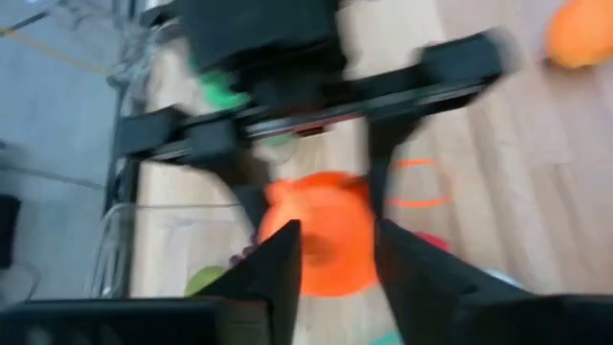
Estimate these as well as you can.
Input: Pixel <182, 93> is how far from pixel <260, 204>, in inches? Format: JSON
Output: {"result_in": 19.0}
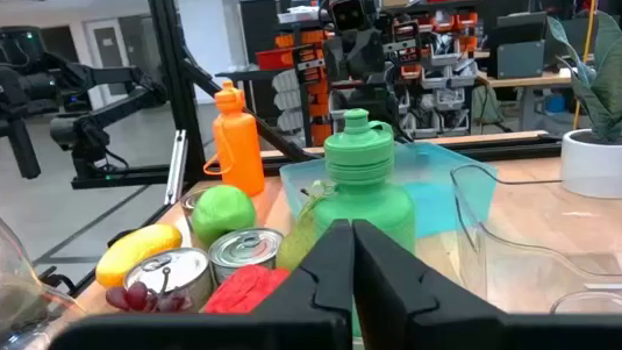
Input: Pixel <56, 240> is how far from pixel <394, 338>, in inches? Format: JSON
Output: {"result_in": 112.0}
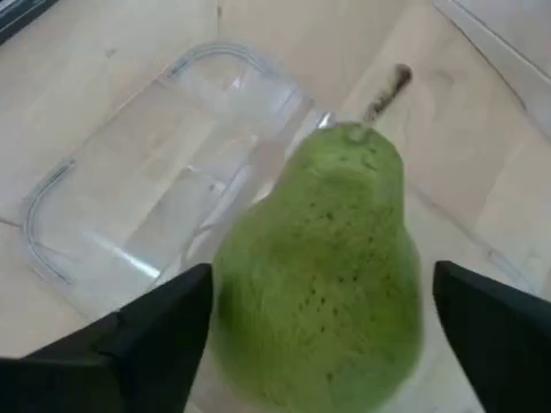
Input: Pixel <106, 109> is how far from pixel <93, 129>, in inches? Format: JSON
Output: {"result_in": 0.4}
